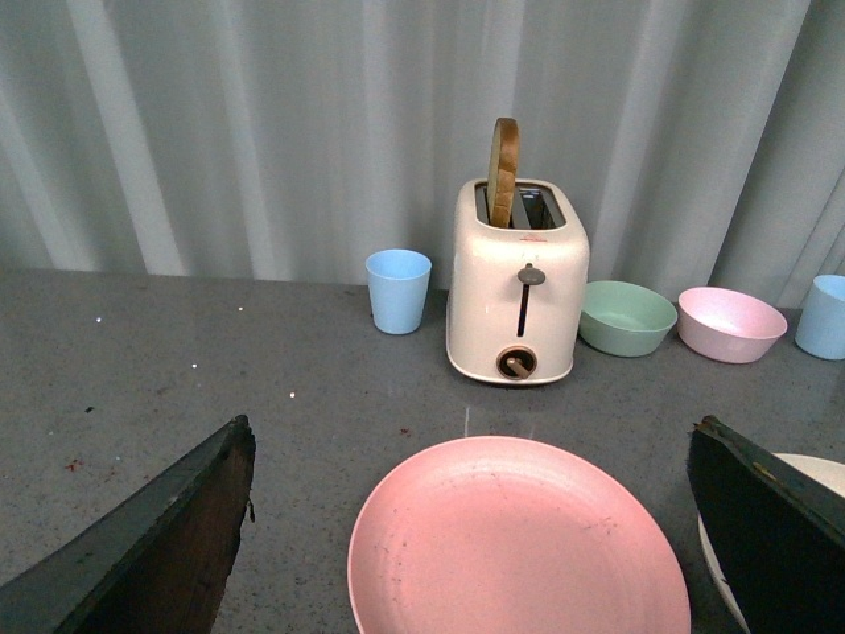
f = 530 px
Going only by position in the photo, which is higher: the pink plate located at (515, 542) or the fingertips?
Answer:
The fingertips
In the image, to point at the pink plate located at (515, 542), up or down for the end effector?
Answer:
Down
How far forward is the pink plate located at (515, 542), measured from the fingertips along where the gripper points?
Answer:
18.7 centimeters
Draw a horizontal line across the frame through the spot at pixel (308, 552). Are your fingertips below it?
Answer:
No
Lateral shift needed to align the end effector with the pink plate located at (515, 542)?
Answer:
6.3 centimeters to the right
